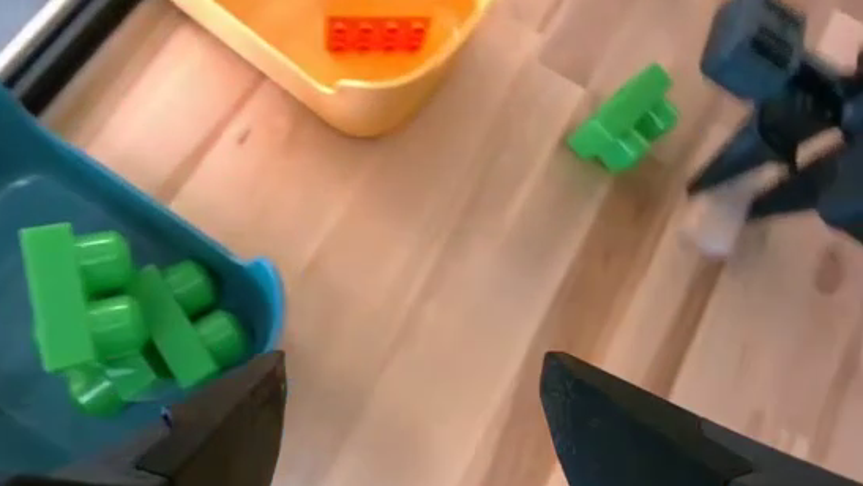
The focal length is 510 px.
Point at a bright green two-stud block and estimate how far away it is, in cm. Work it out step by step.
Position in the image: (635, 119)
Opposite edges: (593, 158), (672, 85)
Span in the image = √((672 - 593)² + (158 - 85)²) = 108 px
Physical span ≈ 6.5 cm
Depth = focal length × physical span / span in the image = 510 × 6.5 / 108 = 30.7 cm
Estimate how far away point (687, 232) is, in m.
0.325
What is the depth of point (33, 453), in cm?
25.1
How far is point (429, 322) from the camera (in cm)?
29.6
